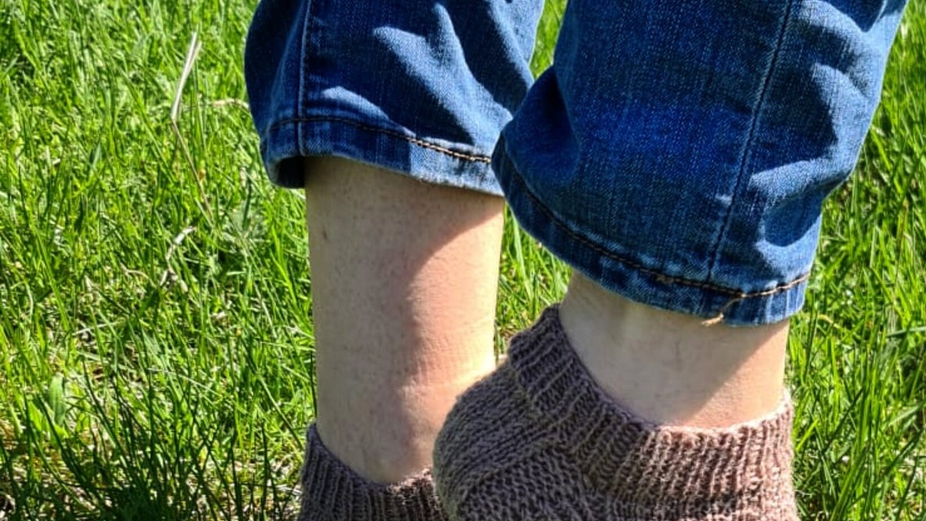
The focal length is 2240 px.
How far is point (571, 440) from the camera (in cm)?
80.9
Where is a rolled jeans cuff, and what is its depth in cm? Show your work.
Pixel: (642, 268)
Edges: (502, 191), (786, 318)
Span in the image = sqrt((786 - 502)^2 + (318 - 191)^2) = 311 px
True span: about 10.5 cm
Distance from the camera = focal length * true span / span in the image = 2240 * 10.5 / 311 = 75.6 cm
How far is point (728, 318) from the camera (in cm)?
76.1
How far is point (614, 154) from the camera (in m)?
0.727
